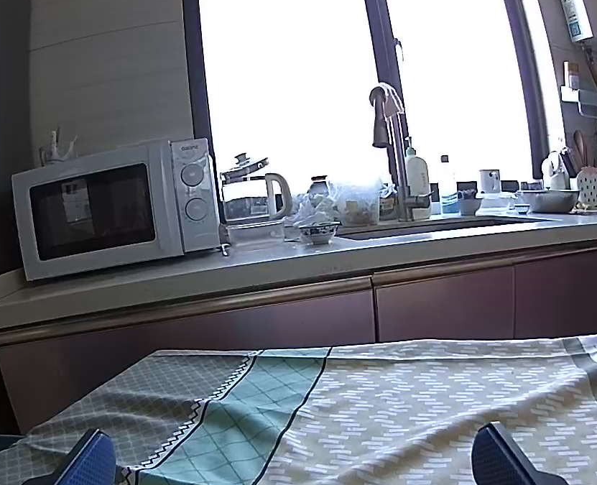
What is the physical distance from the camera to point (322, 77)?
1485mm

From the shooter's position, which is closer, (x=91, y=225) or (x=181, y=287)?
(x=181, y=287)

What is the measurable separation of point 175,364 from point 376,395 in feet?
0.856

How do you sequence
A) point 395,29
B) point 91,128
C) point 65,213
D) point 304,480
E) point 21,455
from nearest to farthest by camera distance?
point 304,480 → point 21,455 → point 65,213 → point 91,128 → point 395,29

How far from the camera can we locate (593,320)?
96.9 centimetres

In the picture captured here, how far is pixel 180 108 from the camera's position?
1.265 m

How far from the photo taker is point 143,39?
1218 millimetres

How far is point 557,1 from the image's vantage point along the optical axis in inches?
60.87

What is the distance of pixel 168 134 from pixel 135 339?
742 millimetres

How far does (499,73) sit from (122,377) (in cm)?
183.8

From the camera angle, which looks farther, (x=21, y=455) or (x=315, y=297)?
(x=315, y=297)

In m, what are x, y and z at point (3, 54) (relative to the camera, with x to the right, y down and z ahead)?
(-0.766, -0.537, 0.911)

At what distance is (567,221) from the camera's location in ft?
3.303

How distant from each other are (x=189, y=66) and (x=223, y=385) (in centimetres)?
113.3

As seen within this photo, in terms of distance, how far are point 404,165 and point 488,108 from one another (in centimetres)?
64.6

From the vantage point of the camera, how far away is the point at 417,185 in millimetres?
1376

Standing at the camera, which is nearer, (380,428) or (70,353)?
(380,428)

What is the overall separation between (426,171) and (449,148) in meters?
0.230

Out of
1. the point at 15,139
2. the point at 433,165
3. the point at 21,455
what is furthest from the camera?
the point at 433,165

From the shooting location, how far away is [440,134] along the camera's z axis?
63.58 inches

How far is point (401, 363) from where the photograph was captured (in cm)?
45.0

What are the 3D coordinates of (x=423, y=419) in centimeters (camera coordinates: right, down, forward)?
(10.5, 14.3, 33.4)

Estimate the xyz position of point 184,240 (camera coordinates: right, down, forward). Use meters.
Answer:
(-0.243, -0.008, 0.926)
